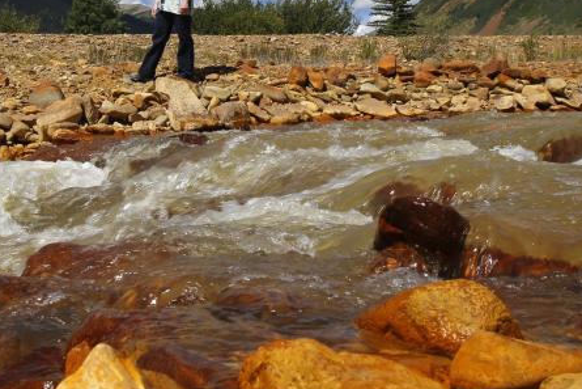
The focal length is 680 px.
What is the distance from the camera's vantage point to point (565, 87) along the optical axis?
11633 mm

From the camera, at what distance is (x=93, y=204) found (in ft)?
21.7

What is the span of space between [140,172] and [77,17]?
27.6 meters

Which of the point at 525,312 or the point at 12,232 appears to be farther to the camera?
the point at 12,232

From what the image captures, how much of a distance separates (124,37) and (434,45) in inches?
280

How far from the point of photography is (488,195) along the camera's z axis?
5.88 metres

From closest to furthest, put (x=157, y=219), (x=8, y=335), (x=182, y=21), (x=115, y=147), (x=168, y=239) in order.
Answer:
(x=8, y=335), (x=168, y=239), (x=157, y=219), (x=115, y=147), (x=182, y=21)

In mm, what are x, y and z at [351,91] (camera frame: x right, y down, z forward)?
(962, -1722, 11373)

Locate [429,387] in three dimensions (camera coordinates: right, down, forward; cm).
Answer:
(41, 58, 222)

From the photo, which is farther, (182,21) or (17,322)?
(182,21)

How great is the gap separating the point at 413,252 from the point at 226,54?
970cm

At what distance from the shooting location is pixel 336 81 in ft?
37.8

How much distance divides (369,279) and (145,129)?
5.76 meters

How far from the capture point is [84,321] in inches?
135

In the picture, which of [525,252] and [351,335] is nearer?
[351,335]

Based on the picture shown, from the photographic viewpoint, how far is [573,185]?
6.12m

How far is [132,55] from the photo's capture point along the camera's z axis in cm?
1317

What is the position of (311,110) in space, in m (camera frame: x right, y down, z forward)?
(0.29, -1.29, 10.42)

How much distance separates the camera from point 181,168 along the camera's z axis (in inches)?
291

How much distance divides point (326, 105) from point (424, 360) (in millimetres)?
8137

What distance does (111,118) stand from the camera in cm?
939

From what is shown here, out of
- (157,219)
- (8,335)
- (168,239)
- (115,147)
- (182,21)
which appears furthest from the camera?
(182,21)

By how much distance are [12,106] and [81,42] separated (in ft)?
18.0
